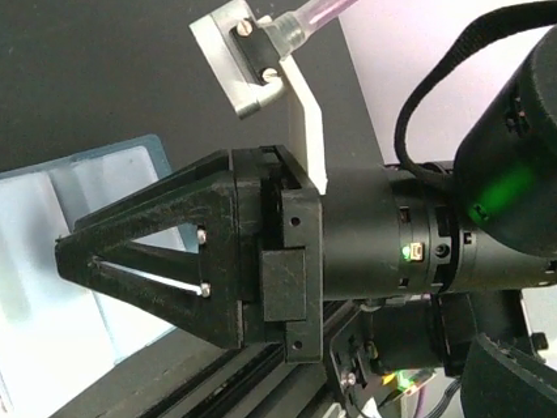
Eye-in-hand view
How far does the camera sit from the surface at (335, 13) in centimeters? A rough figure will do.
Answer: roughly 18 cm
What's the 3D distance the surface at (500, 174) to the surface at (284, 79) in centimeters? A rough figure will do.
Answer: roughly 8 cm
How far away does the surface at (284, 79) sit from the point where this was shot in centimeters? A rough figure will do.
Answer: roughly 18 cm
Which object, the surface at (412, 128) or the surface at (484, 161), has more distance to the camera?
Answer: the surface at (412, 128)
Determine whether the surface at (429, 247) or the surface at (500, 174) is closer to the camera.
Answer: the surface at (500, 174)
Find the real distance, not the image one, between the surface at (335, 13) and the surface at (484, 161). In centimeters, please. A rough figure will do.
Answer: roughly 7 cm
